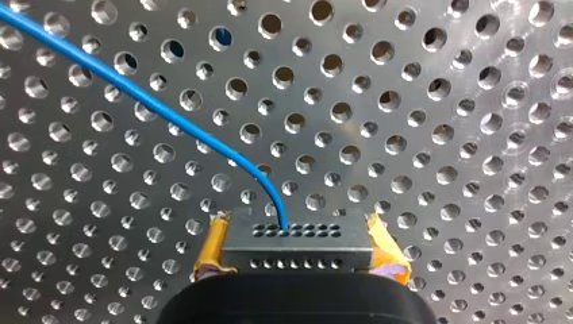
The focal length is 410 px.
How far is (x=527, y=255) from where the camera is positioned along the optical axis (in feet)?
0.671

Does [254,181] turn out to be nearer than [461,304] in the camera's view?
Yes

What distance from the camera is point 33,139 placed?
18.0cm

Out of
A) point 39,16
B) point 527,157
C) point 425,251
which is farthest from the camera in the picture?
point 425,251

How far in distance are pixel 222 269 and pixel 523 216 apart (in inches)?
6.08

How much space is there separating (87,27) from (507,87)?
0.555 ft

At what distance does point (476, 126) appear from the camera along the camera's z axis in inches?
6.88

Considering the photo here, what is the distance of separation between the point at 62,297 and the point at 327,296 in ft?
0.645

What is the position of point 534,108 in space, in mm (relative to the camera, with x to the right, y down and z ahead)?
(105, -28, 174)

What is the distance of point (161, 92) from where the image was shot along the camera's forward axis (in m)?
0.169

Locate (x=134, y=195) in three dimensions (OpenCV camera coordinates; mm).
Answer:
(-73, 10, 193)

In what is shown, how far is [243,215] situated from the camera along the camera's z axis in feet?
0.410

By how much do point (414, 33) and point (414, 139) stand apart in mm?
45

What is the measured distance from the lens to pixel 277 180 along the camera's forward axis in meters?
0.187

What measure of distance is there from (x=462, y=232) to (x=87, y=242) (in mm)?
185

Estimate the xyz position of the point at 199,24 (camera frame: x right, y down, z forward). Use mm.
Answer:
(-34, -57, 157)

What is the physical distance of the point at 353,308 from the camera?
77 millimetres

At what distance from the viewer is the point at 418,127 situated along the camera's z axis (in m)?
0.175

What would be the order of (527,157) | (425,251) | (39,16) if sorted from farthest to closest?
1. (425,251)
2. (527,157)
3. (39,16)

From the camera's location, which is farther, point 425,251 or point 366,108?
point 425,251

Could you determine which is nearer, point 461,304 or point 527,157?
point 527,157

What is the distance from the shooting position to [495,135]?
177mm

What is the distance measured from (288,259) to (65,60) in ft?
0.411
